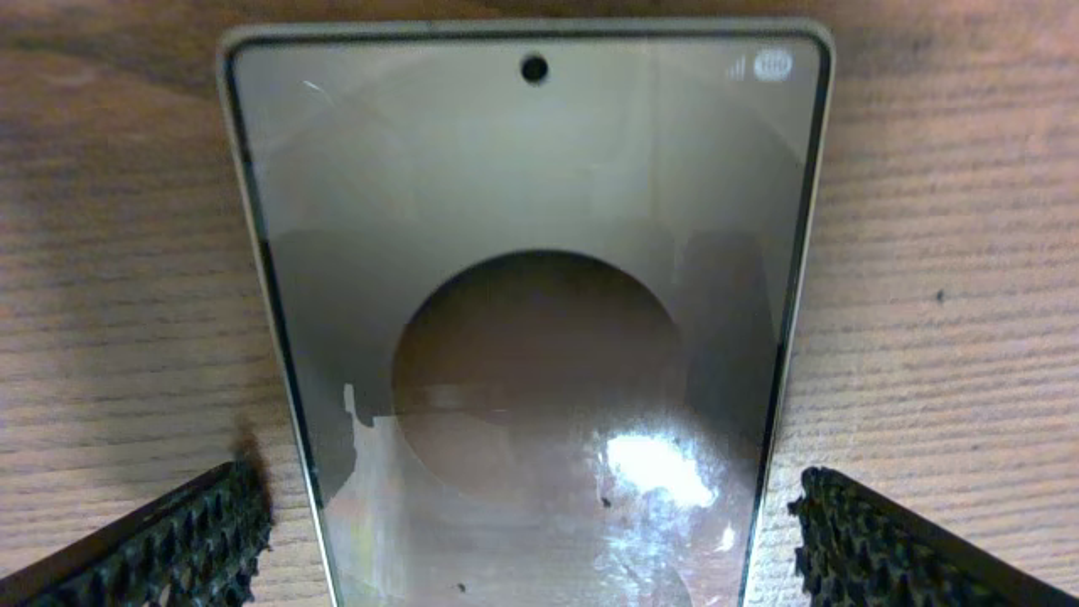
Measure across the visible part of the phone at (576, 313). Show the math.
True size ≈ 7.9 cm
Endpoints: (270, 313), (794, 313)
Size in the image = 794 − 270 = 524 px
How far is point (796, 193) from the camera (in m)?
0.077
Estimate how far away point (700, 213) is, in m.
0.078
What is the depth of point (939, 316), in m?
0.097
